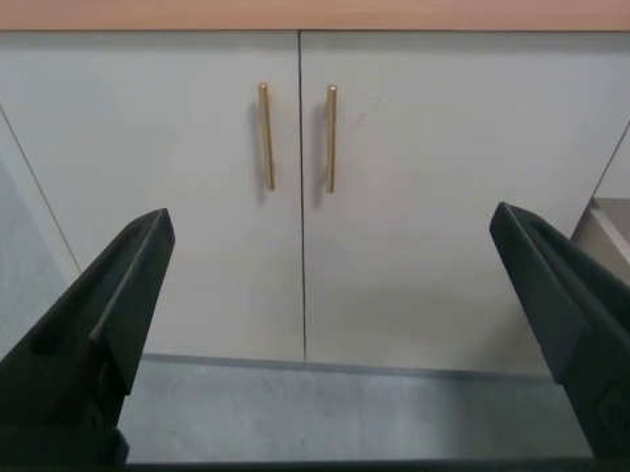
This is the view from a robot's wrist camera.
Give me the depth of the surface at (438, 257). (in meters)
It's about 0.680 m away.
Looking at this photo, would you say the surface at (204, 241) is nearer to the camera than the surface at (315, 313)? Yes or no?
yes
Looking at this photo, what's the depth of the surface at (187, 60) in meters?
I'd estimate 0.493 m.
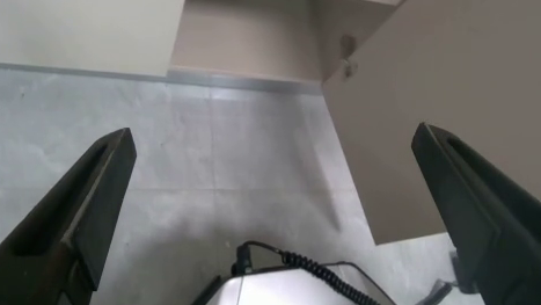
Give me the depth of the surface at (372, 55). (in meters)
It's about 0.757 m away.
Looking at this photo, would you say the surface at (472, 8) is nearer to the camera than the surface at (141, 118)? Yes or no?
yes
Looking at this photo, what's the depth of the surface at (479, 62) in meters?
I'd estimate 0.564 m.
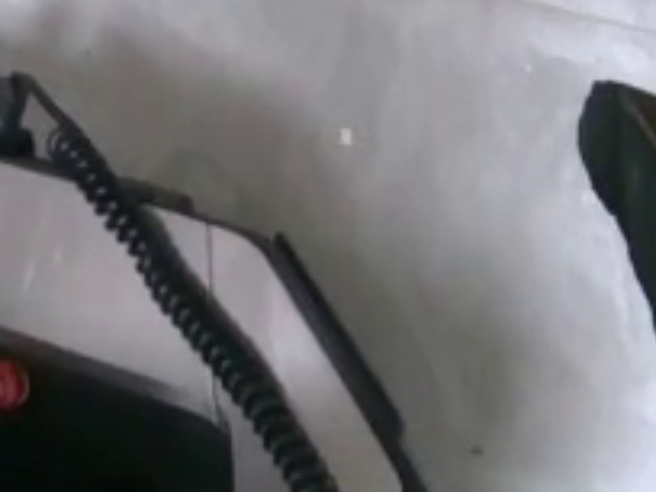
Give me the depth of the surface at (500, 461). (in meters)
It's about 0.773 m away.
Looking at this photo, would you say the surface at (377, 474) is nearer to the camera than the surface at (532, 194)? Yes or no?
yes
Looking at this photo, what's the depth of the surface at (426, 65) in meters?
I'd estimate 0.771 m.
